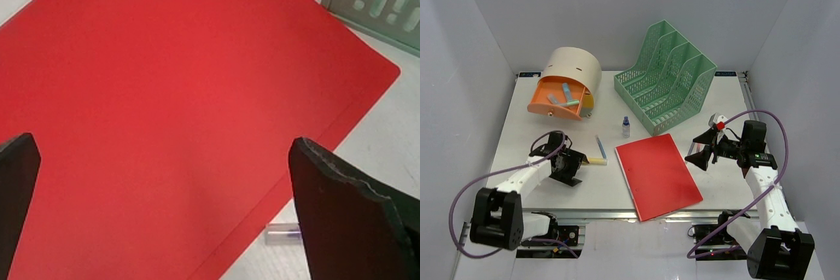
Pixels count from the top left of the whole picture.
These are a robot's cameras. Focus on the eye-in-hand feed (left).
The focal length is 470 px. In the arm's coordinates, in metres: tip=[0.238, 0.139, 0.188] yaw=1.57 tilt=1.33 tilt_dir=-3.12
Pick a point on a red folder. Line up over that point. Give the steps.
Red folder: at (159, 103)
Where the gripper would land: (195, 234)
Error right in the picture: about -0.024 m
Error up in the picture: about 0.089 m
Picture right, in the arm's axes = (cos(yaw), sin(yaw)) = (cos(1.57), sin(1.57)) = (0.001, 1.000)
Picture up, in the arm's axes = (-sin(yaw), cos(yaw)) = (-1.000, 0.001)
Move = error right * picture right + error up * picture up = -0.024 * (0.001, 1.000) + 0.089 * (-1.000, 0.001) = (-0.089, -0.024) m
Target = tip + move = (0.238, 0.139) + (-0.089, -0.024) = (0.149, 0.115) m
Length of the move = sqrt((-0.089)^2 + (-0.024)^2) = 0.092 m
Lined up to begin with (within 0.02 m)? 0.092 >= 0.02, so no
